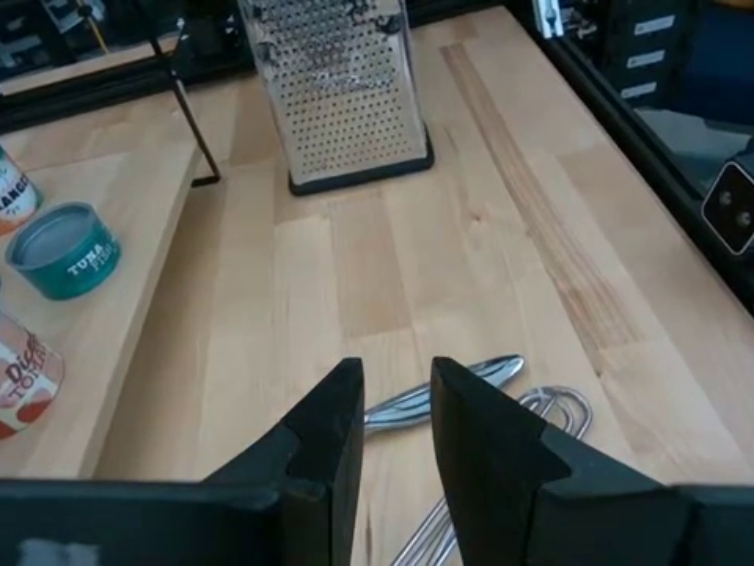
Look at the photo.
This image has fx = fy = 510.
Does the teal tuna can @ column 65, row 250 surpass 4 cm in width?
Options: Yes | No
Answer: Yes
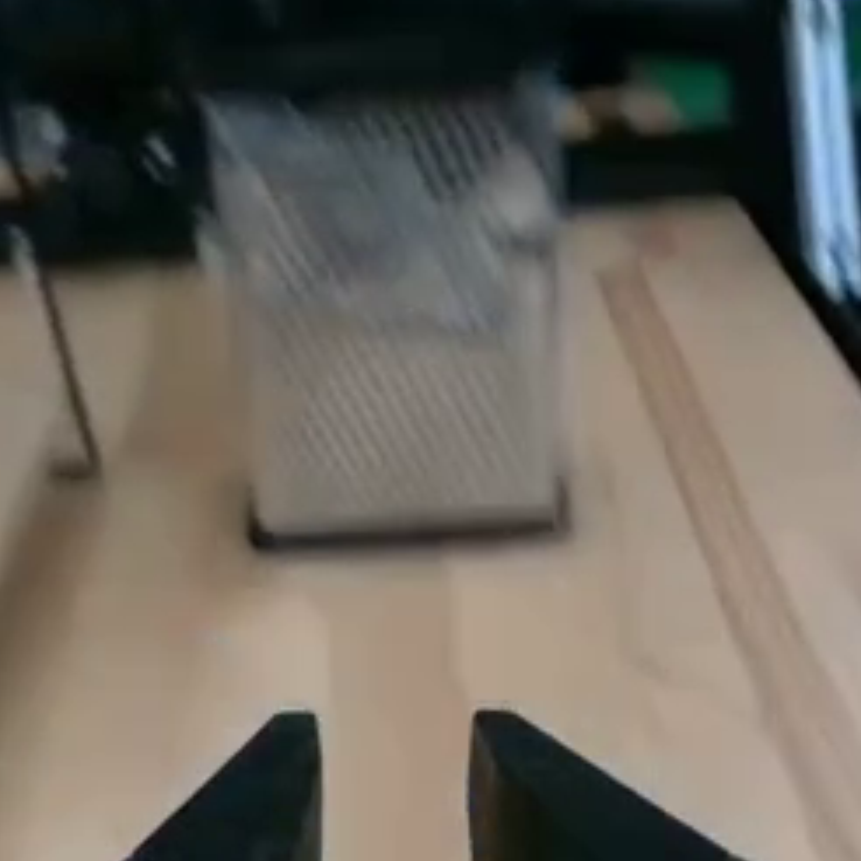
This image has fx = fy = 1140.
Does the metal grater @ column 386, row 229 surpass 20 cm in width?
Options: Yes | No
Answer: No
